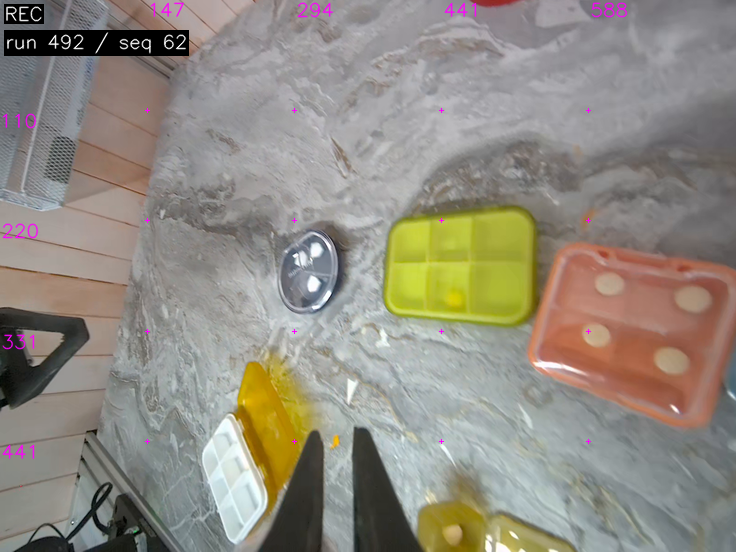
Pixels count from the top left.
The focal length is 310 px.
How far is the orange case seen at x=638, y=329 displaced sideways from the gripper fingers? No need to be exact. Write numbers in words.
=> Right: fourteen centimetres.
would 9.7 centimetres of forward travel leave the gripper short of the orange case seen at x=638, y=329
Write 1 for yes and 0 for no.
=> 0
